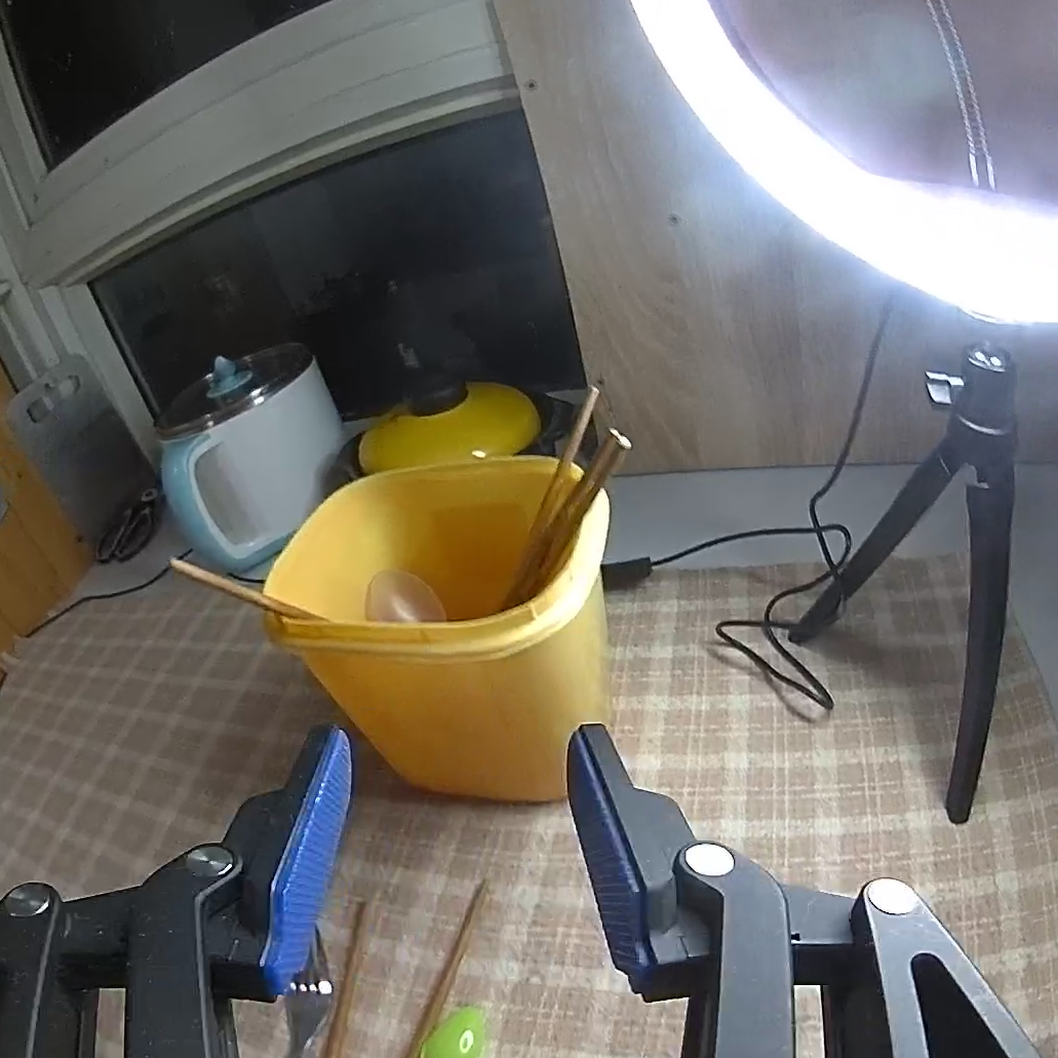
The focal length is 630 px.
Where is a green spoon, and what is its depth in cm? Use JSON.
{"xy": [451, 1051], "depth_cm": 21.2}
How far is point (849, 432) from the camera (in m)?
0.421
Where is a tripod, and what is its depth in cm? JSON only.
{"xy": [981, 397], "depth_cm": 16.7}
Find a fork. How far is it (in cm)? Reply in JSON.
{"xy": [308, 1000], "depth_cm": 24.8}
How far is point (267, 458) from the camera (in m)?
0.512
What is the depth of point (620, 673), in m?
0.354
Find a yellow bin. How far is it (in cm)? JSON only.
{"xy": [473, 703], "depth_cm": 24.5}
